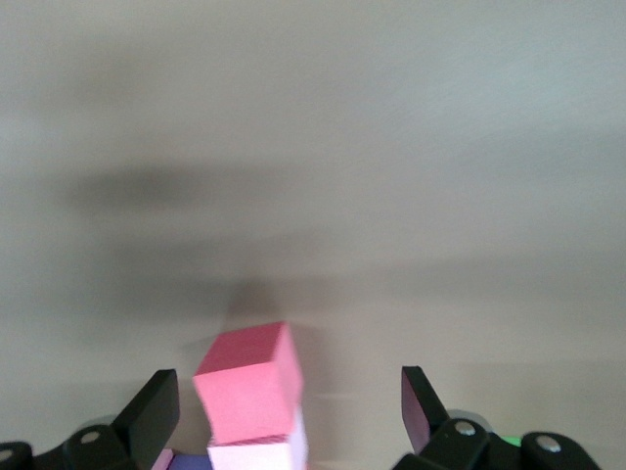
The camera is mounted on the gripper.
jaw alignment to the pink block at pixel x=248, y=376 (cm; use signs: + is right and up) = -3.3, -4.5
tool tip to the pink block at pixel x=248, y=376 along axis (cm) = 8.7
